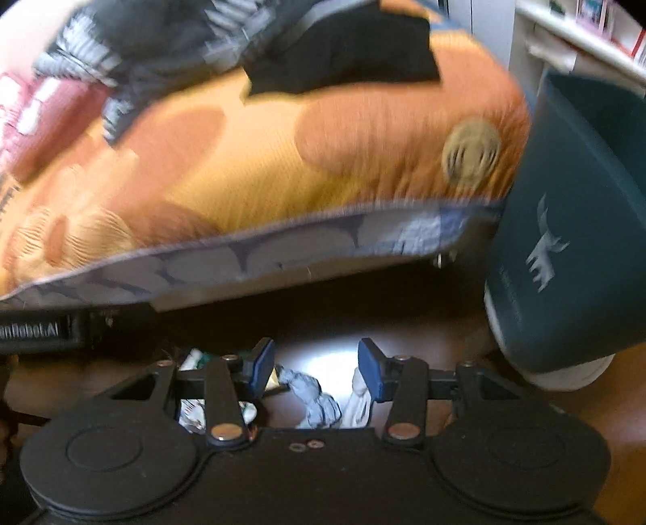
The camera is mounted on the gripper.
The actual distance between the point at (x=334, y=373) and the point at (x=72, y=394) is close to 816 mm.
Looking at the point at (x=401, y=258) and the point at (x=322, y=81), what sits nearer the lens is the point at (x=322, y=81).
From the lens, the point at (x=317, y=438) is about 56 mm away.
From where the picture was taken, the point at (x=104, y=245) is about 297 mm away.
